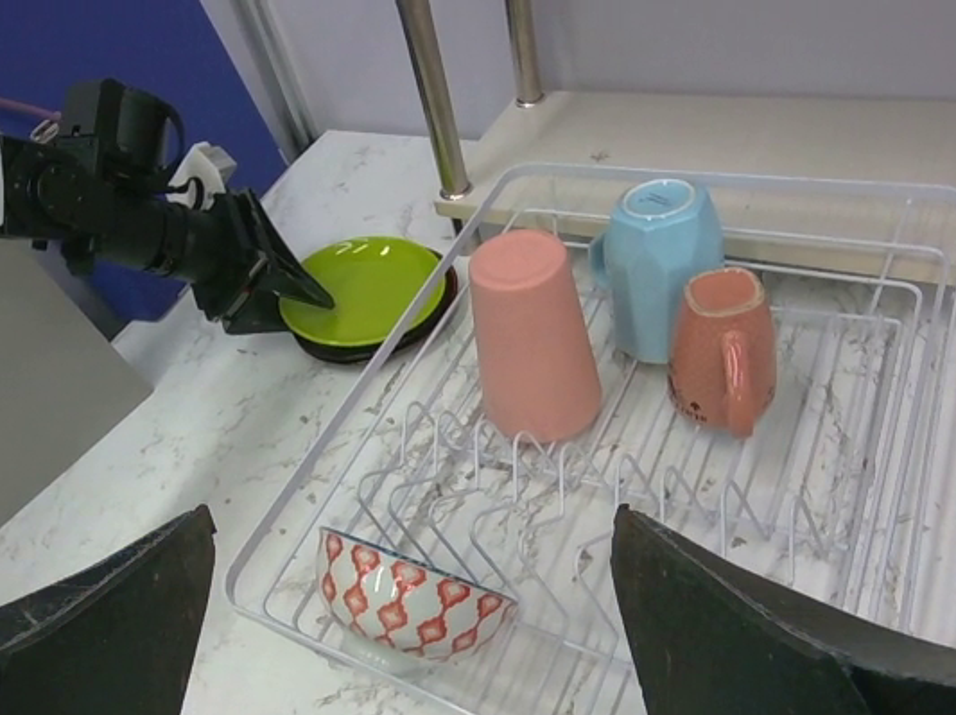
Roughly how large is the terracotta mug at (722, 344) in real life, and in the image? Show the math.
Physical size ~ 9.9 cm
Opposite edges: (722, 269), (722, 427)
Apparent size = 427 - 269 = 158 px
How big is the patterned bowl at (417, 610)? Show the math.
Physical size ~ 9.4 cm
Opposite edges: (318, 572), (490, 638)
Apparent size = sqrt((490 - 318)**2 + (638 - 572)**2) = 184 px
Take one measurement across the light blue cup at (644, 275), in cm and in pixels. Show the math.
Physical size ~ 11.0 cm
Opposite edges: (615, 328), (696, 186)
Apparent size = sqrt((696 - 615)**2 + (328 - 186)**2) = 163 px
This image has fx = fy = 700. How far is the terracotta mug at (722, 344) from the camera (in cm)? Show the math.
Distance = focal length * physical size / apparent size = 700 * 9.9 / 158 = 43.9 cm
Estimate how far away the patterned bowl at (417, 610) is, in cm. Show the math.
Distance = focal length * physical size / apparent size = 700 * 9.4 / 184 = 35.8 cm
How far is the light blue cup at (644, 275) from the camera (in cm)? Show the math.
Distance = focal length * physical size / apparent size = 700 * 11.0 / 163 = 47.2 cm
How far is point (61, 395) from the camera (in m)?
0.61
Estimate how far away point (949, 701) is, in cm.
5.5
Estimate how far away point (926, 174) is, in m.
0.50
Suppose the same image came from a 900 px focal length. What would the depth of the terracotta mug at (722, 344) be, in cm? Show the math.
Distance = focal length * physical size / apparent size = 900 * 9.9 / 158 = 56.4 cm
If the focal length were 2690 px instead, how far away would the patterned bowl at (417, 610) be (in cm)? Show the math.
Distance = focal length * physical size / apparent size = 2690 * 9.4 / 184 = 137.4 cm
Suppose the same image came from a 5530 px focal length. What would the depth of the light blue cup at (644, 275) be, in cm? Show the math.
Distance = focal length * physical size / apparent size = 5530 * 11.0 / 163 = 373.2 cm
